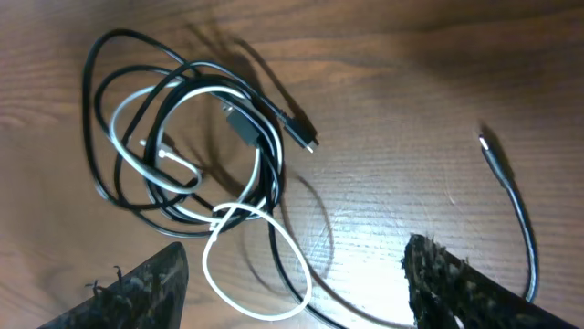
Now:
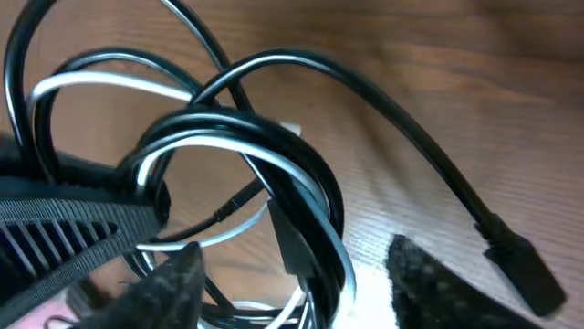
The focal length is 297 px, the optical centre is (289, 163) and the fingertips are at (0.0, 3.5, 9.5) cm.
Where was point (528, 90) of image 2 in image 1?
[373, 63]
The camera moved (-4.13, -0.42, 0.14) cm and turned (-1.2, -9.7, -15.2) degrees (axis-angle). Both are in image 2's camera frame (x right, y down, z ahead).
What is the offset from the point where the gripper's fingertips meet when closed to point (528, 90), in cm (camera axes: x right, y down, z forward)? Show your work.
Match in image 1: (373, 63)
Lens distortion: small
Without the rotation = (373, 63) rotated by (1.2, 9.7, 15.2) degrees = (458, 83)
Disparity in x = 458 - 528 = -70 px
Pixels from centre = 458 - 289 = 169 px
Depth = (focal length * move right - pixels from centre * move ahead) / disparity = (297 * (-4.13) - 169 * 0.14) / (-70) = (-1226.61 - 23.66) / (-70) = -1250.27 / (-70) = 17.9 cm
Right of the camera ≈ 14.6 cm
Down from the camera ≈ -4.5 cm
Offset = (right, down, depth) - fingertips = (14.6, -4.5, 17.9) - (0.0, 3.5, 9.5) = (14.6, -8.0, 8.4) cm
Between the fingers? no
